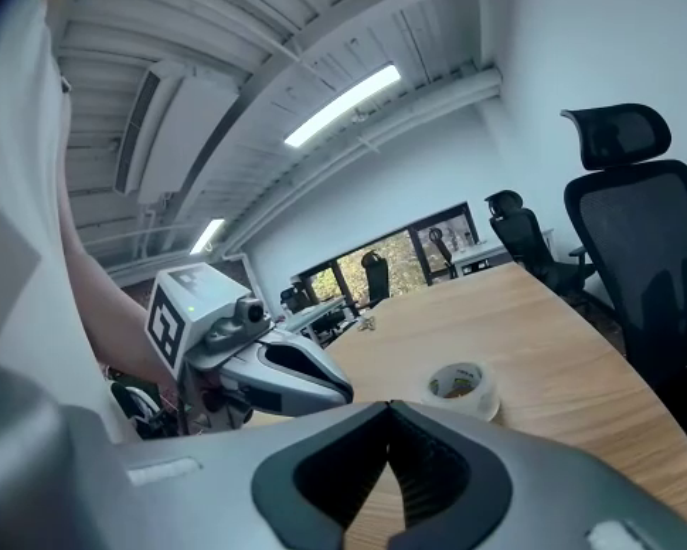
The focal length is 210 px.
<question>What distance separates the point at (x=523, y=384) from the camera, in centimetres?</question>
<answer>21.2 centimetres</answer>
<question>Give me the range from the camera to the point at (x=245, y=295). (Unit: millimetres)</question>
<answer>214 millimetres</answer>
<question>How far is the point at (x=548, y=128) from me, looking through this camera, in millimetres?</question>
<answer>1008 millimetres</answer>
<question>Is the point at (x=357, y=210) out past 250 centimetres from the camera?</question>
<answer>Yes</answer>
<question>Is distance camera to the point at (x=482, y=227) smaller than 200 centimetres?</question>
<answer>No</answer>
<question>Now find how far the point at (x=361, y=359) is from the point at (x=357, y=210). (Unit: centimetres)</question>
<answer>304.3 centimetres</answer>
